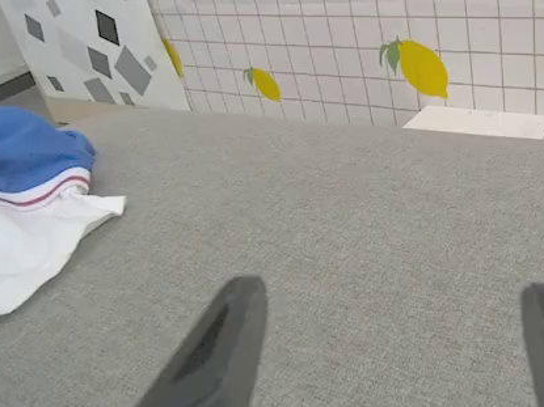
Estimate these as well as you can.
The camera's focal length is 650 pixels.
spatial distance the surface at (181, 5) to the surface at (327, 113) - 14 inches
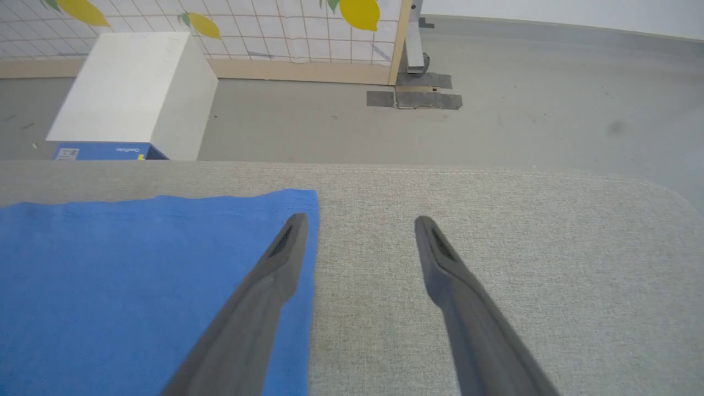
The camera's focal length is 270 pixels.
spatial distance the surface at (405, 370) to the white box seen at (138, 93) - 26 inches
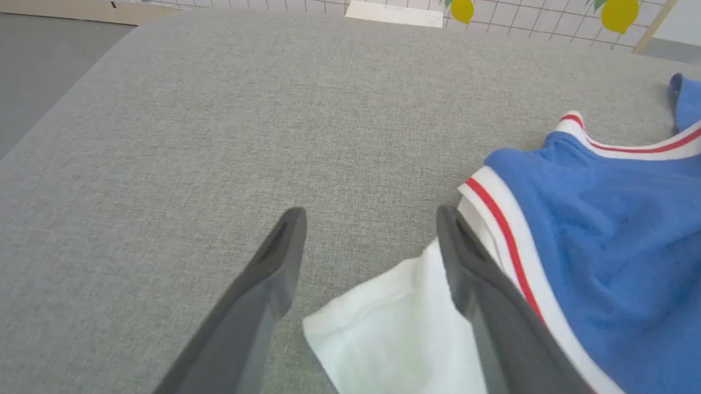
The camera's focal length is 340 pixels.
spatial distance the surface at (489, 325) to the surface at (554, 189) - 5 inches
